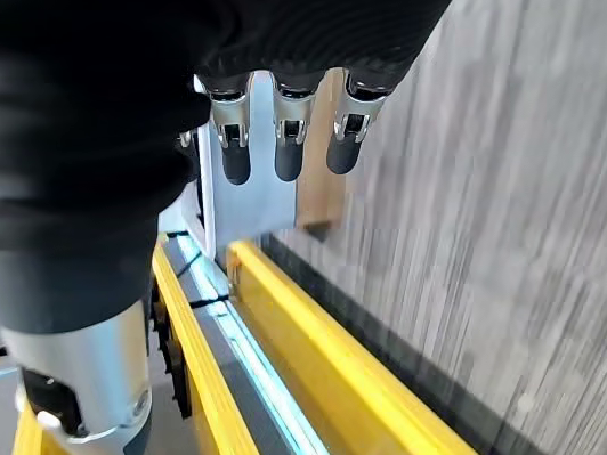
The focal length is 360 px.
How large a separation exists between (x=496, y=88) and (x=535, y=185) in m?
0.149

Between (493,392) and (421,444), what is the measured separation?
0.214 metres

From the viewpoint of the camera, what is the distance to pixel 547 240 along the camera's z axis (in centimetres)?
54.4

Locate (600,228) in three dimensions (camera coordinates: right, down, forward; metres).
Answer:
(0.375, 0.002, 0.489)

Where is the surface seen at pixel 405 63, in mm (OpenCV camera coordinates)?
(25, -41, 93)

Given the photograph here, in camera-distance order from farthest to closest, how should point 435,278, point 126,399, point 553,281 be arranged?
1. point 435,278
2. point 553,281
3. point 126,399

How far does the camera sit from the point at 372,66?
0.302ft

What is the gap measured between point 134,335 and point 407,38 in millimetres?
94

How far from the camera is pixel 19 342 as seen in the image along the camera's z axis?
0.241ft

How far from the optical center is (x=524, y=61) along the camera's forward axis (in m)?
0.510

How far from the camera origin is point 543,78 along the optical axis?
49.9 centimetres

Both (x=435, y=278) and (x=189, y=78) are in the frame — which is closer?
(x=189, y=78)

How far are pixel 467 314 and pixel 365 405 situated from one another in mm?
245

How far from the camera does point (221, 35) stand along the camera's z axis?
61 mm

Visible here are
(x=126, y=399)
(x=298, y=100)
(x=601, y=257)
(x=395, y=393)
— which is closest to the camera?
(x=126, y=399)

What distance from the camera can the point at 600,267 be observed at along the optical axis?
1.635 ft

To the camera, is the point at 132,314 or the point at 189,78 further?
the point at 132,314

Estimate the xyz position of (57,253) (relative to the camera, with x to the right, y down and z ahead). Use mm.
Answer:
(-44, 5, 62)

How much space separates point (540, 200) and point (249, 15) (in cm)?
58.5

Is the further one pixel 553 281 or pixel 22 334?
pixel 553 281

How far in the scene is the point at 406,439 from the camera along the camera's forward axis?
0.548 m

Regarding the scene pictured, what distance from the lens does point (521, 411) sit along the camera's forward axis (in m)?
0.627

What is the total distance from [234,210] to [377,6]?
0.697 m
